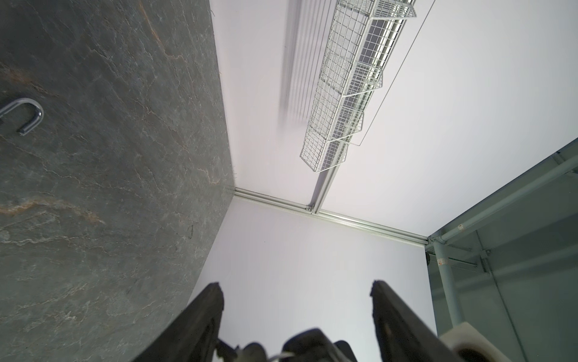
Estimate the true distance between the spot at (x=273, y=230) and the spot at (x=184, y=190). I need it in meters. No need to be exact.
about 0.50 meters
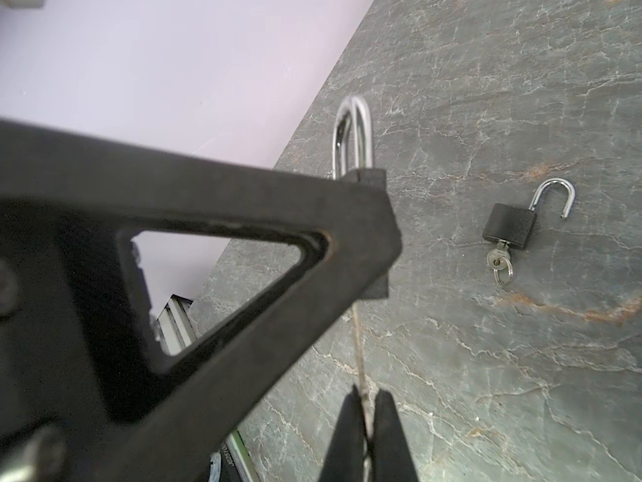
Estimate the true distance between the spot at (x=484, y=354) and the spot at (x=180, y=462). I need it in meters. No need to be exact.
about 0.22 meters
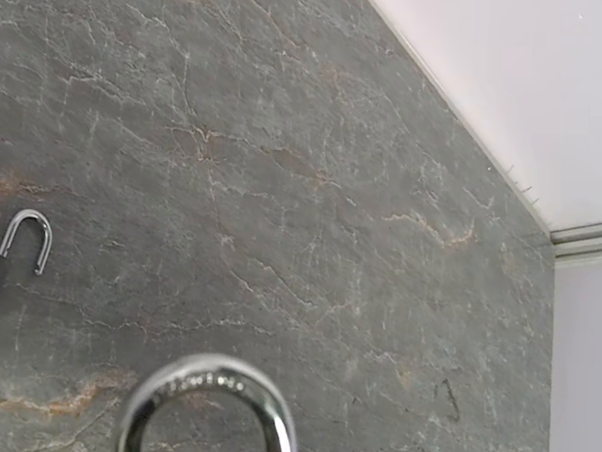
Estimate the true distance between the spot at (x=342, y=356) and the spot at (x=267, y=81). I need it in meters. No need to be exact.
about 0.21 meters
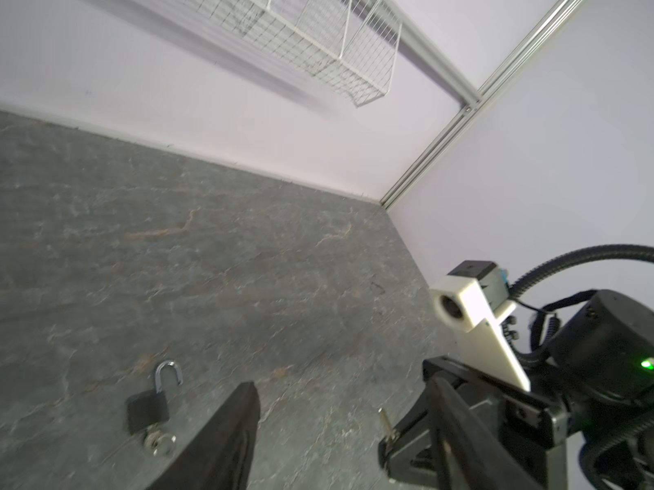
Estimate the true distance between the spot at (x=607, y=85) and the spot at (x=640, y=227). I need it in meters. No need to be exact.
about 0.29 meters
